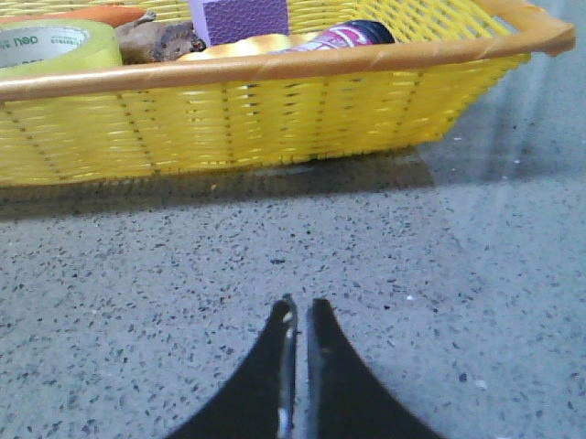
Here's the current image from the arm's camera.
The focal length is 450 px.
(1) Work out which of the surface at [237, 185] and the surface at [453, 320] is closer to the camera. Answer in a sentence.
Solution: The surface at [453, 320] is in front.
(2) Which is the more faraway one, the surface at [269, 106] or the dark bottle at pixel [343, 37]? Answer in a sentence.
Solution: That would be the dark bottle at pixel [343, 37].
(3) What's the distance to the surface at [493, 207] from the camera position? (Unit: millimetres) Tell me briefly.
Solution: About 215 mm from the camera.
